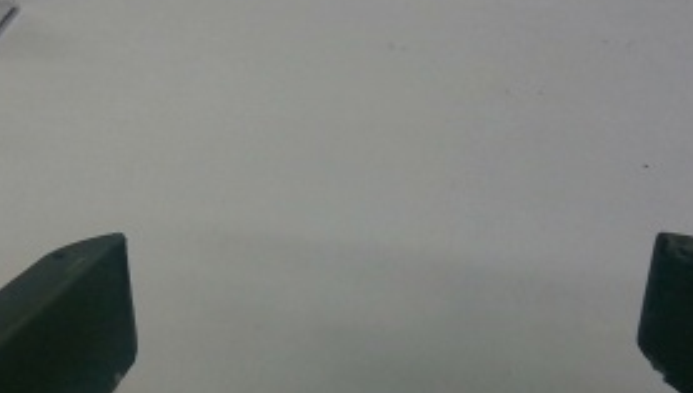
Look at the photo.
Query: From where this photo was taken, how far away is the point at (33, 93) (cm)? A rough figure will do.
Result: The point at (33, 93) sits about 23 centimetres away.
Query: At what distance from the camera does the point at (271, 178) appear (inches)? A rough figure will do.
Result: About 8 inches from the camera.
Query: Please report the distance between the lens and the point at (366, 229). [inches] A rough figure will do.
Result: Close to 7 inches.
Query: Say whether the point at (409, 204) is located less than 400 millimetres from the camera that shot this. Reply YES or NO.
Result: YES
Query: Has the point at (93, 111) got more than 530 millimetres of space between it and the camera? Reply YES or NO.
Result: NO
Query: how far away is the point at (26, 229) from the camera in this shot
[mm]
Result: Roughly 185 millimetres.
